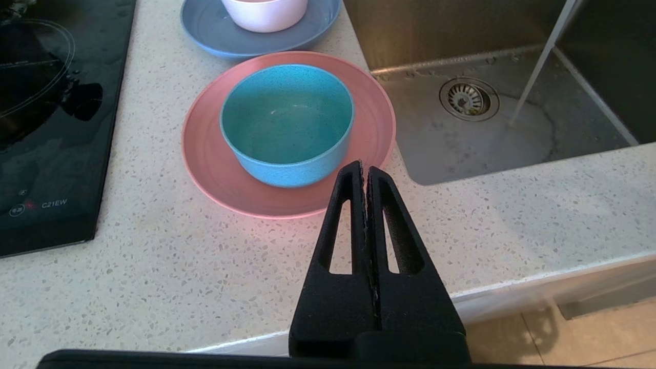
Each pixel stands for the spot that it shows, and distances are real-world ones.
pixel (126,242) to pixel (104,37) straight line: 30 centimeters.
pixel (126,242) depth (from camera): 29 centimeters.
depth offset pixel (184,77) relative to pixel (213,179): 9 centimeters.
